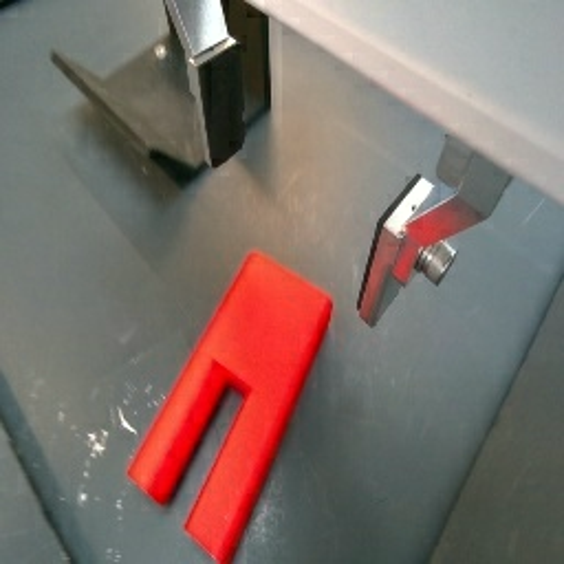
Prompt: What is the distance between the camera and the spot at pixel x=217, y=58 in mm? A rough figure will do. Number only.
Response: 151

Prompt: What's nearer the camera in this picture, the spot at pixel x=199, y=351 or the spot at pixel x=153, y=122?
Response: spot at pixel x=199, y=351

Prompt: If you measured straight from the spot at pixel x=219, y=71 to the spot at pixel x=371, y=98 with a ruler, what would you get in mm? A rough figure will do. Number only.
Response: 160

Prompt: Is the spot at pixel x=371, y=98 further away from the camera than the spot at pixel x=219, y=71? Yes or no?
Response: yes

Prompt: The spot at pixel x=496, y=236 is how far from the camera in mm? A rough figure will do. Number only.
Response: 211

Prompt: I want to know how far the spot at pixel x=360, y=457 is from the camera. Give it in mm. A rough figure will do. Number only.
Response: 161

